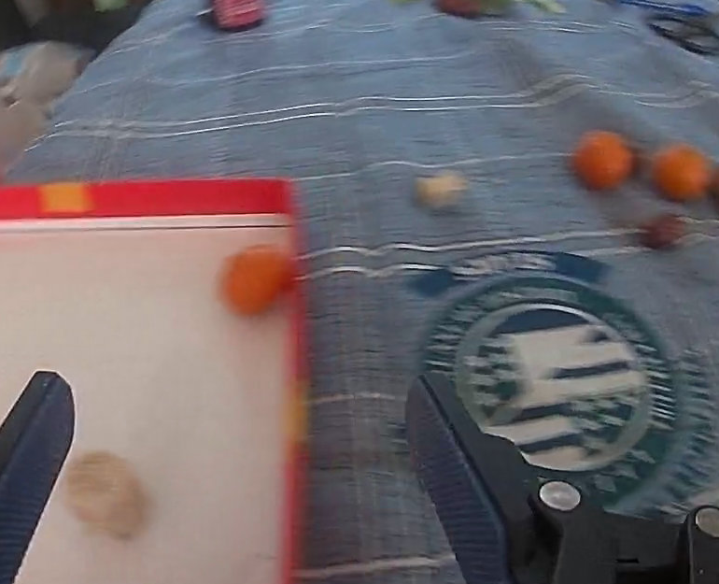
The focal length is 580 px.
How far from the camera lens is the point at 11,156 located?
71.3 cm

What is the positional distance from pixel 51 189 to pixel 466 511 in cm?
27.6

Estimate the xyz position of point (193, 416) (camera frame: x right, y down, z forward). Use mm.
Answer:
(-62, 49, 212)

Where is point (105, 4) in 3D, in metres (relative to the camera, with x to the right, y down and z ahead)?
(-0.697, -0.818, 1.376)

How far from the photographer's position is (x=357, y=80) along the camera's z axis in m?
0.415

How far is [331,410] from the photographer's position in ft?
0.726

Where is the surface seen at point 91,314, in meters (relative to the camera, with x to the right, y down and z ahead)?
(-0.121, 0.012, 0.243)

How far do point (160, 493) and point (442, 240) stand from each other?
0.594 ft

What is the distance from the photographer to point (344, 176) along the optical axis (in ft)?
1.090

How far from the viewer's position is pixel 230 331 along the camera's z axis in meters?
0.243

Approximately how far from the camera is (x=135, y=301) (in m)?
0.251

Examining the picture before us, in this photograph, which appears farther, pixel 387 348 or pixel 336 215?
pixel 336 215

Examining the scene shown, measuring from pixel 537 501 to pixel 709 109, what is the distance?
1.426 feet

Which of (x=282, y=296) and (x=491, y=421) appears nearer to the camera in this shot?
(x=491, y=421)

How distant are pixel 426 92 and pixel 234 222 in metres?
0.196

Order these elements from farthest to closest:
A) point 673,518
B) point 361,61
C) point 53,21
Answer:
point 53,21
point 361,61
point 673,518

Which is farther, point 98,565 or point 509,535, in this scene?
point 98,565

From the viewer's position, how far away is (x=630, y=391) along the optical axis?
22.5 cm

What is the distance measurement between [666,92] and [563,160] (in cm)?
16.4

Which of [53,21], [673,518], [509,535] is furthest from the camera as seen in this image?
[53,21]

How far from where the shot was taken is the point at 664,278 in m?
0.269

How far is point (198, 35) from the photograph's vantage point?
49.2 centimetres

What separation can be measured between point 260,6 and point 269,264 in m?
0.377
